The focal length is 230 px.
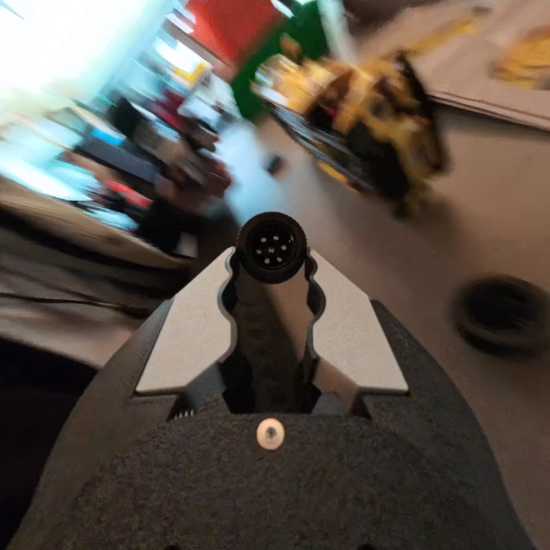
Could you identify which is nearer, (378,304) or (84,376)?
(378,304)

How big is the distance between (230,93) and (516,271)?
681 millimetres

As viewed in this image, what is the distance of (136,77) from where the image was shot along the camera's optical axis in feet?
12.551

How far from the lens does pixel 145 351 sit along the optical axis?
72mm

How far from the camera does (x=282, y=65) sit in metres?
0.267

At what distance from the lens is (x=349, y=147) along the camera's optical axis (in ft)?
0.567

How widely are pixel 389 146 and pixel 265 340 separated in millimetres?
187

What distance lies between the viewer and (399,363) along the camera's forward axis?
0.224 ft

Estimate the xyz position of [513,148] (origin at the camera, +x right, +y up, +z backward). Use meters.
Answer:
(0.201, 0.107, -0.194)

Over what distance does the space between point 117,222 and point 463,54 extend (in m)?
3.133

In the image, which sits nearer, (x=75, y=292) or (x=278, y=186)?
(x=75, y=292)

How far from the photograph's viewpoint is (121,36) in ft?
11.724

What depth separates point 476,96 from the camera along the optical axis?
22.6 centimetres

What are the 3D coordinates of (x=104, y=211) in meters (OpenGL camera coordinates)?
(-2.038, 0.761, -2.766)

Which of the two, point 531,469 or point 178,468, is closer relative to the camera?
point 178,468

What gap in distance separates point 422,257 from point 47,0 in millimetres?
5738

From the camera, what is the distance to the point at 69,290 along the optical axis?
0.309 metres
